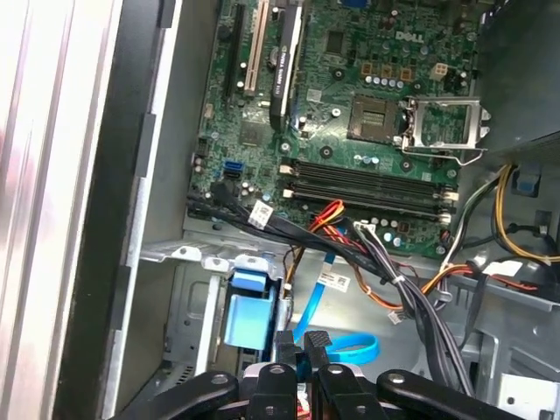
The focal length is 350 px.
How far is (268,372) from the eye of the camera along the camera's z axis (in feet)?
0.367

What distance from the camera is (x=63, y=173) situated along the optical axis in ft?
1.133

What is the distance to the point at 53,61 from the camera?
13.66 inches

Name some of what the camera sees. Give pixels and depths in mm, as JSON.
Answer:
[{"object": "motherboard", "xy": [367, 114], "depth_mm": 325}, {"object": "blue carrier", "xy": [248, 315], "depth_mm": 182}]

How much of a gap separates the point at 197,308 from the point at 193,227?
0.259 feet

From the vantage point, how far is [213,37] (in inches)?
12.86

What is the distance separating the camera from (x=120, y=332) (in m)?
0.172

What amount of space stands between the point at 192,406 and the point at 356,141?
27.9 centimetres

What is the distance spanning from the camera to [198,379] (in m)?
0.104

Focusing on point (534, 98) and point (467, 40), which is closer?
point (534, 98)

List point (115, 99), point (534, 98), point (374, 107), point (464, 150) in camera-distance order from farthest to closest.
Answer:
point (374, 107)
point (464, 150)
point (534, 98)
point (115, 99)

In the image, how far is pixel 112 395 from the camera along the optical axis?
0.171 meters

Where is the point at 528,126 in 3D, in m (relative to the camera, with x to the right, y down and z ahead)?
(0.181, -0.063, 0.248)

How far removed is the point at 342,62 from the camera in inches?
12.92

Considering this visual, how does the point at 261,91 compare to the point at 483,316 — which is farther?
the point at 261,91

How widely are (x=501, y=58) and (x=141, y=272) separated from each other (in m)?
0.343

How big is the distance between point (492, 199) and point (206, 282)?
28.6 centimetres

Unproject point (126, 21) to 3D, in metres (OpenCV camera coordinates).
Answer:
(-0.074, -0.094, 0.168)
